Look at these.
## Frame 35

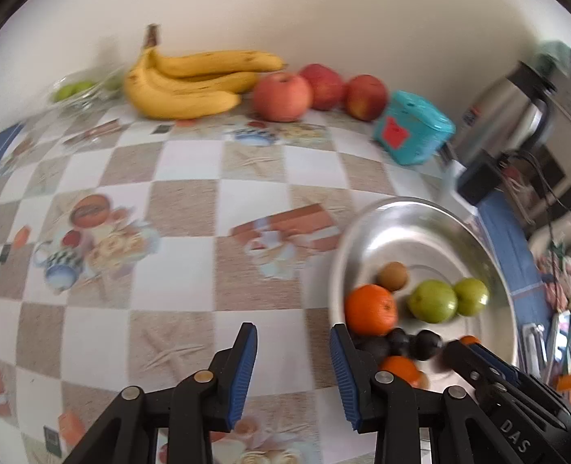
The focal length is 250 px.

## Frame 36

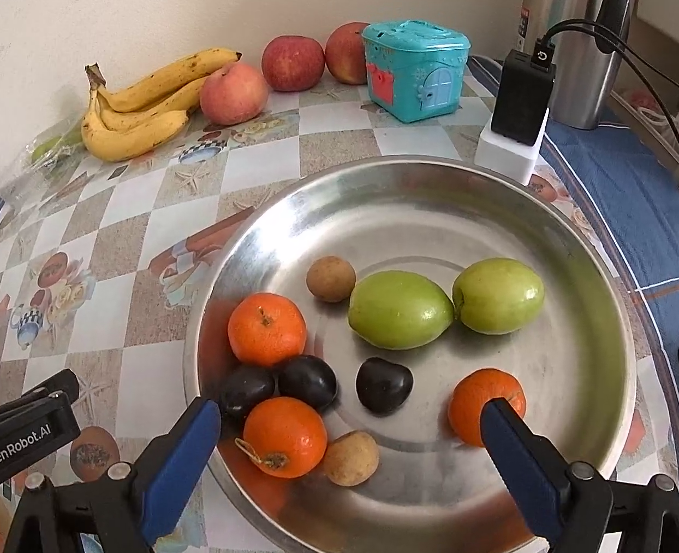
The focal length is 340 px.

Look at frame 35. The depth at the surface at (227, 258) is 190 mm.
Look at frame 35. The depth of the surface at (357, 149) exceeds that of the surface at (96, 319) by 163 mm.
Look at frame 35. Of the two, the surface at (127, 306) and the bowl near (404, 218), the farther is the bowl near (404, 218).
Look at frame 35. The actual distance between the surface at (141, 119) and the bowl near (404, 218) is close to 342 mm.
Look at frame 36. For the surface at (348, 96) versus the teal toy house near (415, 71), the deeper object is the surface at (348, 96).
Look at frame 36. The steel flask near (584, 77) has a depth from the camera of 245 mm.
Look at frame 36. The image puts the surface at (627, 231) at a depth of 201 mm.
